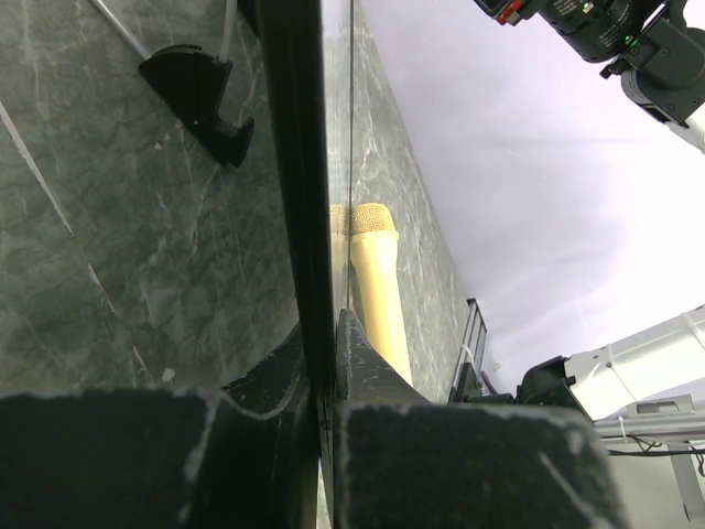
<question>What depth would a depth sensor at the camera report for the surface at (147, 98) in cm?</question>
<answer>23.4</answer>
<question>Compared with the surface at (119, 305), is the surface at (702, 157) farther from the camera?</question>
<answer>Yes</answer>
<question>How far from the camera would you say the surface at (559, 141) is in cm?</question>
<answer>67.1</answer>
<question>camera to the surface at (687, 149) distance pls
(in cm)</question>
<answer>62.4</answer>
